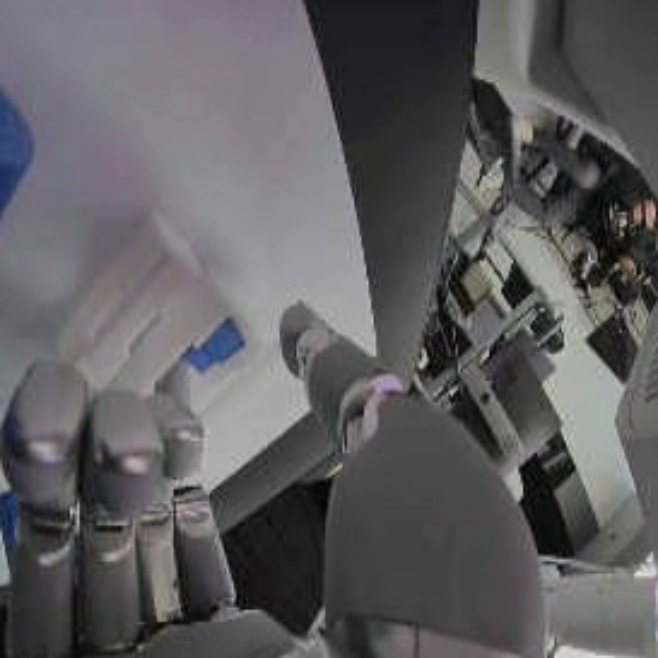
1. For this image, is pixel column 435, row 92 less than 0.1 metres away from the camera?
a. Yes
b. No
b
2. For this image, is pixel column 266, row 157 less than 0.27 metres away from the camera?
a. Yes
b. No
a
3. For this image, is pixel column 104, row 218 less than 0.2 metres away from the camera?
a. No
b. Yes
b
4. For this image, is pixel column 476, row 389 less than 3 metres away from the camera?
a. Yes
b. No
a
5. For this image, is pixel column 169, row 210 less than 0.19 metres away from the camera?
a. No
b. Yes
b
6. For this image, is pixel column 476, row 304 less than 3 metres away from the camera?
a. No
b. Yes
b
